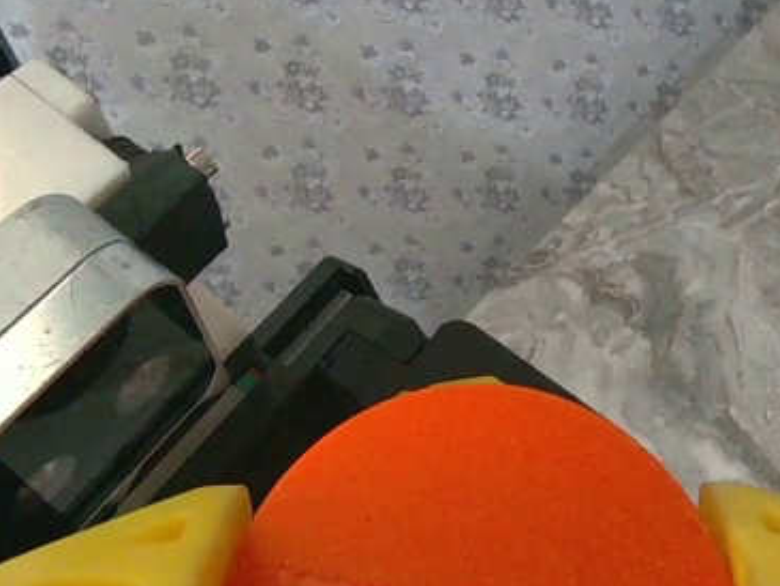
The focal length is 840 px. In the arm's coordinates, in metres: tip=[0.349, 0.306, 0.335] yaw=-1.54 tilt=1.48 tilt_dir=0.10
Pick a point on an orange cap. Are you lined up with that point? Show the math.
Orange cap: at (475, 557)
Spot straight below the gripper: (471, 531)
Error right in the image ≈ 0.009 m
Error up in the image ≈ -0.013 m
Image right, in the arm's axes = (cos(yaw), sin(yaw)) = (cos(-1.54), sin(-1.54)) = (0.031, -1.000)
Image up, in the arm's axes = (-sin(yaw), cos(yaw)) = (1.000, 0.031)
Move = error right × image right + error up × image up = 0.009 × (0.031, -1.000) + (-0.013) × (1.000, 0.031) = (-0.013, -0.009) m
Target = tip + move = (0.349, 0.306) + (-0.013, -0.009) = (0.336, 0.297) m
Distance to move = √((-0.013)² + (-0.009)²) = 0.016 m
Lined up (within 0.02 m)? 0.016 < 0.02, so yes
